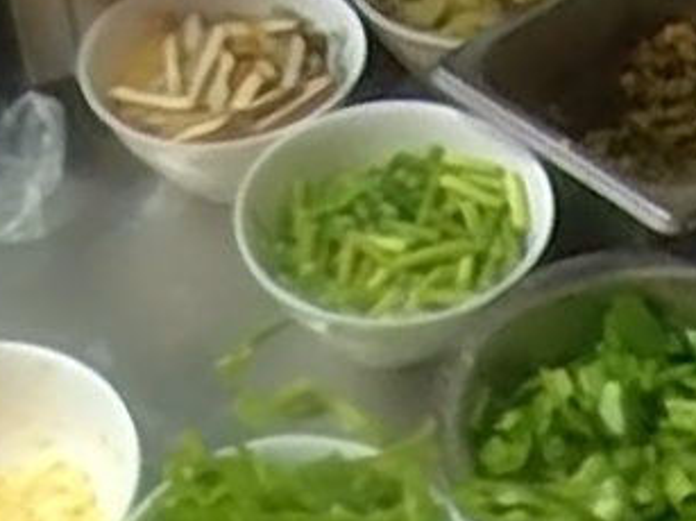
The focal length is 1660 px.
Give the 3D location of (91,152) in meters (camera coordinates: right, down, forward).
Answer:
(-0.138, -0.058, 0.898)

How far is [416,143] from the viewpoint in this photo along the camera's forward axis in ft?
2.626

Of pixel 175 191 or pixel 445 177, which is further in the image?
pixel 175 191

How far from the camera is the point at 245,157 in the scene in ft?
2.627

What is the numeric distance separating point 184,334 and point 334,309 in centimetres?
11.6

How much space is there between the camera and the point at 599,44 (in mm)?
843

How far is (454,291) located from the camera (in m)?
0.749

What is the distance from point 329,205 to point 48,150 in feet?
0.614

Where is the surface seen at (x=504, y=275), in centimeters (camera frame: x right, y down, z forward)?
(7.2, 0.7, 76.0)

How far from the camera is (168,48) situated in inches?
34.27

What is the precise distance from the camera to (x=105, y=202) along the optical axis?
2.930ft

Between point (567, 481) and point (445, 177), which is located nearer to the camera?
point (567, 481)

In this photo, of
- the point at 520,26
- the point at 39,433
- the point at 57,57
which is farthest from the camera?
the point at 57,57

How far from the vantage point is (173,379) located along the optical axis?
81.1 centimetres

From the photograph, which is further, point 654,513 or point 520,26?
point 520,26

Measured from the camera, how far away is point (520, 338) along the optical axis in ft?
2.405

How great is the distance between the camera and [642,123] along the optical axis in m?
0.855

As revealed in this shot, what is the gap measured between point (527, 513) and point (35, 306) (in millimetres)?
310

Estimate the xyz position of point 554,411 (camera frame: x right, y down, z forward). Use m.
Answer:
(0.085, 0.062, 0.685)

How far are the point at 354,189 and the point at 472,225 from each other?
6.2 centimetres

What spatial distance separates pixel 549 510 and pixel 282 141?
0.245 meters

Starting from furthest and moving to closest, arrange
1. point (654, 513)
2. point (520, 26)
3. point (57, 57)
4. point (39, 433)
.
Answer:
point (57, 57), point (520, 26), point (39, 433), point (654, 513)

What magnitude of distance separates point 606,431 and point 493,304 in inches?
2.90
